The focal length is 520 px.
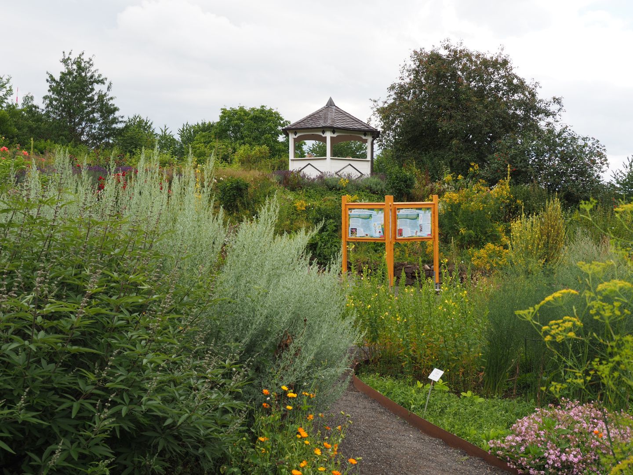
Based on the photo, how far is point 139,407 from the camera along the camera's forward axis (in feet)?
6.49

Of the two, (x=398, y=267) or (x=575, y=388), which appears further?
(x=398, y=267)

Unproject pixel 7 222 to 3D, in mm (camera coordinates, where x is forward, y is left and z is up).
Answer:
(2318, 1365, 67)

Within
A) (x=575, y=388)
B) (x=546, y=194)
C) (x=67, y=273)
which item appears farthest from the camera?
(x=546, y=194)

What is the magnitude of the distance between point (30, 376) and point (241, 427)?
1.08m

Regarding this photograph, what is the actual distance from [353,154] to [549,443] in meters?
41.6

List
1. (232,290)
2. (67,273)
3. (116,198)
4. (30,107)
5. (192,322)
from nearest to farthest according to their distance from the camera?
1. (67,273)
2. (192,322)
3. (232,290)
4. (116,198)
5. (30,107)

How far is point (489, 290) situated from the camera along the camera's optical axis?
5387 millimetres

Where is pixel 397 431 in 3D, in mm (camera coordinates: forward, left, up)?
(4000, -619, -1477)

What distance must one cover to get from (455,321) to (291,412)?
2173mm

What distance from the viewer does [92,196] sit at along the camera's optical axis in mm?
3832

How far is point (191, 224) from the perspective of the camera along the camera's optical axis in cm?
380

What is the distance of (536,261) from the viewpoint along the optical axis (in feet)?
24.2

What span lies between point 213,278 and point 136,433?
1065 millimetres

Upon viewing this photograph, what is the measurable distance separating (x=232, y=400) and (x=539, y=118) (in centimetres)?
2304

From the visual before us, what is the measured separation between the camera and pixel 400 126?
22.7 meters

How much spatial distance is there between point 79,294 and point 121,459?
2.45 feet

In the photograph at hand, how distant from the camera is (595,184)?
1537 cm

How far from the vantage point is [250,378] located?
3338mm

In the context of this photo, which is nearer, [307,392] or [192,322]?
[192,322]

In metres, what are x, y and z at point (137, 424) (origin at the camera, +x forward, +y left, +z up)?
(2.28, 0.78, -0.81)

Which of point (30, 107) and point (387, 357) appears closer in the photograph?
point (387, 357)

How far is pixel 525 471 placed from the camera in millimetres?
3453
